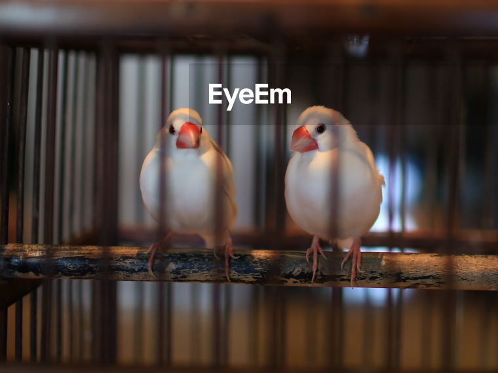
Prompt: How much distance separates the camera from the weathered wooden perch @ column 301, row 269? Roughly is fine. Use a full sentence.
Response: The camera depth at the weathered wooden perch @ column 301, row 269 is 42 cm.

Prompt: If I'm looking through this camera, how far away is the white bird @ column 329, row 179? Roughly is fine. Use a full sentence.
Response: The estimated depth of the white bird @ column 329, row 179 from the camera is 41 cm.

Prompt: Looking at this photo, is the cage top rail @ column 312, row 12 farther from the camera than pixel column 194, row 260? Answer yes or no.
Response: No

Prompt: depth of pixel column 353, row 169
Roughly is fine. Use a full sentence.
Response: Looking through the camera, pixel column 353, row 169 is about 42 cm away.

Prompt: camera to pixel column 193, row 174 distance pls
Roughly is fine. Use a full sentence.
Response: Pixel column 193, row 174 has a depth from the camera of 43 cm.

